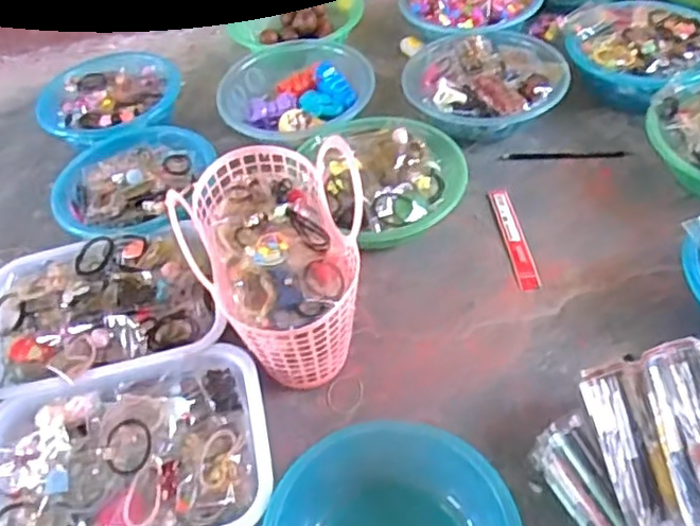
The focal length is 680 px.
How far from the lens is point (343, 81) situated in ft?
3.497

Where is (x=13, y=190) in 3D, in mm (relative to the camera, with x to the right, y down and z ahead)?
(-523, -113, 1052)

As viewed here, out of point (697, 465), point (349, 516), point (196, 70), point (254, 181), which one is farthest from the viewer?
point (196, 70)

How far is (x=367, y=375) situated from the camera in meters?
0.779

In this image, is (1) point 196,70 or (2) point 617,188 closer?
(2) point 617,188

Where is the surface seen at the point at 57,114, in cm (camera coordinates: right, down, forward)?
(-45.2, -23.1, 104.8)

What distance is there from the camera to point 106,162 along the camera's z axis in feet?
3.074

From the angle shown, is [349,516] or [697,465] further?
[349,516]

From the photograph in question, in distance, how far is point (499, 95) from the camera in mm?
970

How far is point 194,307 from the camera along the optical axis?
781 millimetres

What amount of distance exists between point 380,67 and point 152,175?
0.475 m

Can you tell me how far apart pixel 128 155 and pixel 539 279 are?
58.8 centimetres

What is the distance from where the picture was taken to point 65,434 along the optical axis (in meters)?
0.672

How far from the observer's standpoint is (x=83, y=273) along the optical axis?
800 mm

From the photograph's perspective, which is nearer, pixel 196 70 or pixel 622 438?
pixel 622 438

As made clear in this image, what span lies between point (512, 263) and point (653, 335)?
0.185 m

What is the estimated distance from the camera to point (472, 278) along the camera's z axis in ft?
2.812

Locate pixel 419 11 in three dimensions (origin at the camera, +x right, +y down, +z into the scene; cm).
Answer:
(11.9, -43.2, 116.2)

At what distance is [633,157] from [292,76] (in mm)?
540

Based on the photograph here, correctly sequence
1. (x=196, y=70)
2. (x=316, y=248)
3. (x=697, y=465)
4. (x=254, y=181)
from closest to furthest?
(x=697, y=465)
(x=316, y=248)
(x=254, y=181)
(x=196, y=70)

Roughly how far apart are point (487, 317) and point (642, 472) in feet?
0.864

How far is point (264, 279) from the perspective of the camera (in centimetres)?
70.3

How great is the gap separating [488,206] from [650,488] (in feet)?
1.447
